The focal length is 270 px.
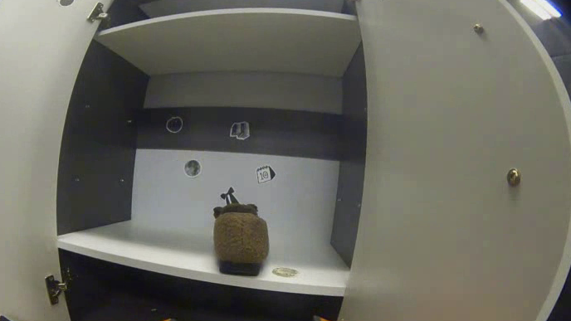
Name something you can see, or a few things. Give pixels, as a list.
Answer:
- cabinet [211, 257]

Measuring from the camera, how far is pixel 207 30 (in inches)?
17.32

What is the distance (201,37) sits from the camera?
1.527ft

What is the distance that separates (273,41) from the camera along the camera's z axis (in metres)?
0.487

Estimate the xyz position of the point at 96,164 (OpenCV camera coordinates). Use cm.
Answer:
(-37.7, -1.0, 44.6)

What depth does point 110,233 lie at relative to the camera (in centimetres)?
41.9

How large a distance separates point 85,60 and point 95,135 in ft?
0.600

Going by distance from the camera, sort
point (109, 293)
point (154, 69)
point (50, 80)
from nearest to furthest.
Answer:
point (50, 80) < point (109, 293) < point (154, 69)

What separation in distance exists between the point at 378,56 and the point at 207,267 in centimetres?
38.9

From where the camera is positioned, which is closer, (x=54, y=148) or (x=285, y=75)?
(x=54, y=148)

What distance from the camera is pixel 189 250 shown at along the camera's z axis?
402 millimetres

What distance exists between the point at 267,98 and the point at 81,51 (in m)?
0.426

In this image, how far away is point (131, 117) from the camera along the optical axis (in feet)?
1.863

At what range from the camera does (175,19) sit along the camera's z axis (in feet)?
1.279

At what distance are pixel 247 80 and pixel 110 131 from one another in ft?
1.131

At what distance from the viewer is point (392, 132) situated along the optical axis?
0.253 m

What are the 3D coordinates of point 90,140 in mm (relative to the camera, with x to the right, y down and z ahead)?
(-372, -66, 424)
